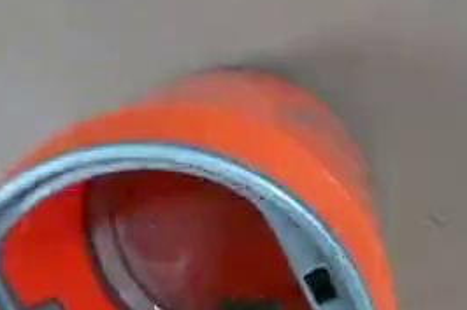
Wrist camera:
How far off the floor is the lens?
43.4 centimetres.

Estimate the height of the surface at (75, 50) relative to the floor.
0.0 centimetres.

